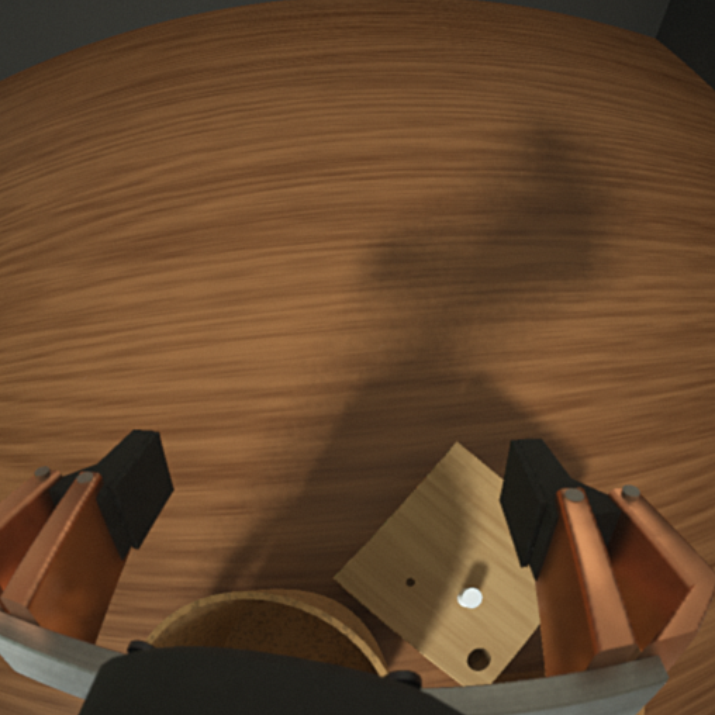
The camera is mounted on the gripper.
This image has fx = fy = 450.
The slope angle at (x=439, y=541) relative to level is 0 deg.
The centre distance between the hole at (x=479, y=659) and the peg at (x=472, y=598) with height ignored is 0.031 metres.
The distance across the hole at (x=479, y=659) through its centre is 0.012 metres.
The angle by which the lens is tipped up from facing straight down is 28 deg.
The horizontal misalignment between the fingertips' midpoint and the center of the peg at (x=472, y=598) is 0.070 metres.
